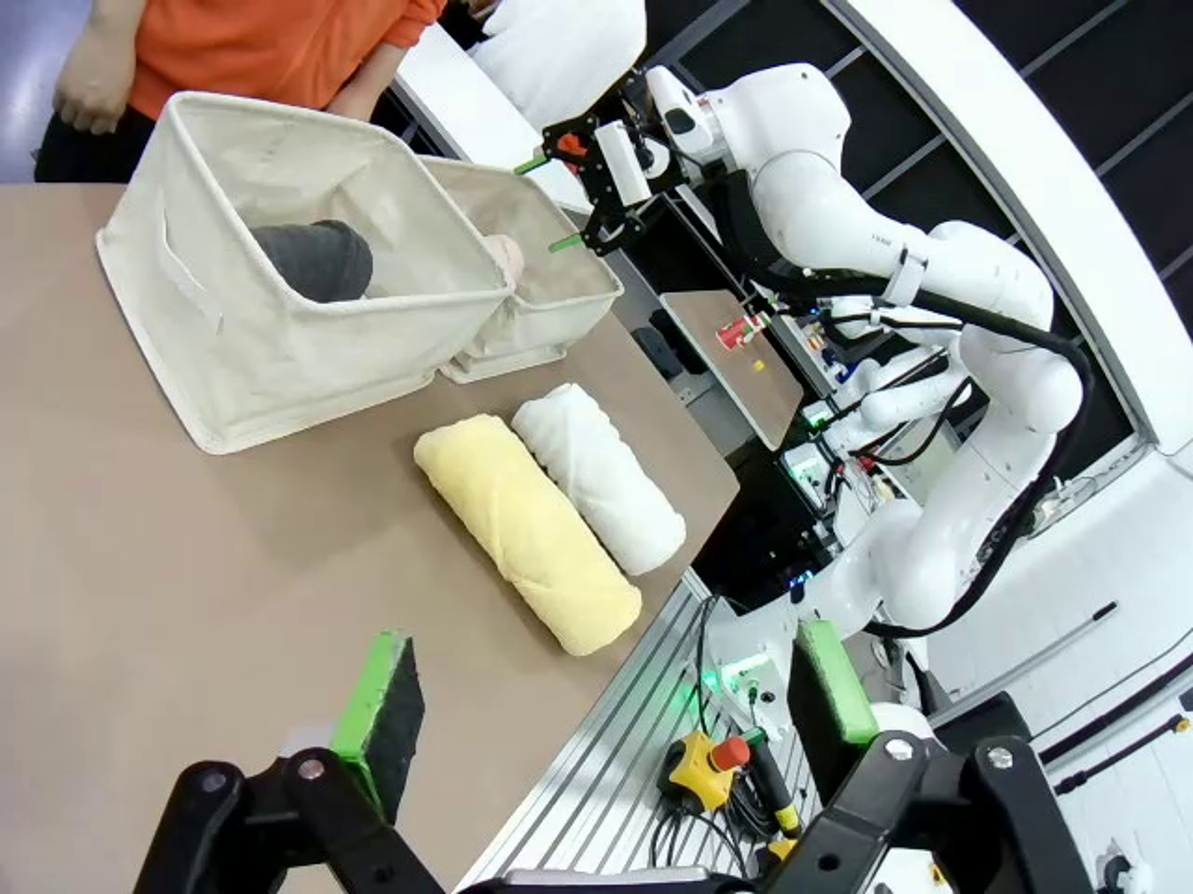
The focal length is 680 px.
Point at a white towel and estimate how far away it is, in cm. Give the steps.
Pixel: (565, 429)
Endpoints: (541, 398), (667, 560)
Size in the image = √((667 − 541)² + (560 − 398)²) = 205 px
True size ≈ 20.5 cm
Distance from the camera = focal length × true size / size in the image = 680 × 20.5 / 205 = 68.0 cm
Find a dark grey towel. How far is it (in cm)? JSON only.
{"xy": [321, 259], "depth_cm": 49.6}
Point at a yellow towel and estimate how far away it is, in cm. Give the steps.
Pixel: (519, 516)
Endpoints: (449, 426), (612, 637)
Size in the image = √((612 − 449)² + (637 − 426)²) = 267 px
True size ≈ 21.2 cm
Distance from the camera = focal length × true size / size in the image = 680 × 21.2 / 267 = 54.0 cm
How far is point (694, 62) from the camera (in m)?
4.031
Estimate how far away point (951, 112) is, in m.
3.327
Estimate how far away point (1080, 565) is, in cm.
322.3
